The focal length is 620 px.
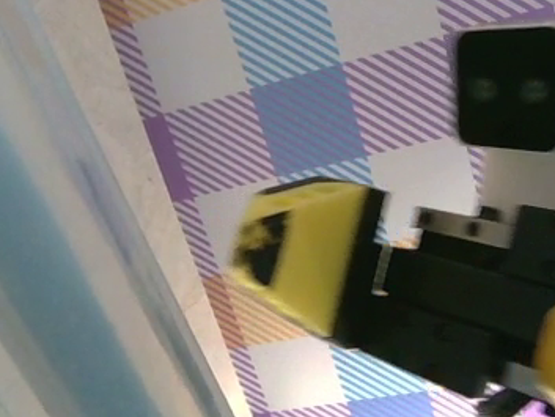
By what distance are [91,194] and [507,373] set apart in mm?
296

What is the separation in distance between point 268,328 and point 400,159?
9.01 inches

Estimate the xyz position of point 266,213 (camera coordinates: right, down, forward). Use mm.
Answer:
(-4, 1, 198)

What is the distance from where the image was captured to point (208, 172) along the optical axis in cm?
60.3

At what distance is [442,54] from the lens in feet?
1.722

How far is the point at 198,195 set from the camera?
0.614 metres

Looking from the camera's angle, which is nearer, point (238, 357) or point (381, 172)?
point (381, 172)

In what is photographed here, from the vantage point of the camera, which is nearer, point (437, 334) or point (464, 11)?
point (437, 334)

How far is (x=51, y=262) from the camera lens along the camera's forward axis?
14.08 inches

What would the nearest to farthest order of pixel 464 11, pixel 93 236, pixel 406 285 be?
pixel 406 285 < pixel 93 236 < pixel 464 11

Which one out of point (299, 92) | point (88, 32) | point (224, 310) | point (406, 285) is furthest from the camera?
point (224, 310)

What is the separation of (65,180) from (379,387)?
418 millimetres

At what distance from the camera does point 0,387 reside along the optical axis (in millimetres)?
302

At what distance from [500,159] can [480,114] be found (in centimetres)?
2.3

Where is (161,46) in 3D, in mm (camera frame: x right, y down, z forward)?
(-108, -150, 566)

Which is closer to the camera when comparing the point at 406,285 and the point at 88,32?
the point at 406,285

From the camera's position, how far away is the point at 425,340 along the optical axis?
224 mm

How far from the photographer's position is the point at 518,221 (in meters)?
0.210

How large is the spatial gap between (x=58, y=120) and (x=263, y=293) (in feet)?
0.829

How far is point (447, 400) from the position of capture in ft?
2.128

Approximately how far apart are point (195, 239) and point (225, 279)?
0.052 meters

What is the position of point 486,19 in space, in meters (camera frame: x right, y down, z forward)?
(0.172, -0.156, 0.509)

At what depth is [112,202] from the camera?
1.440ft
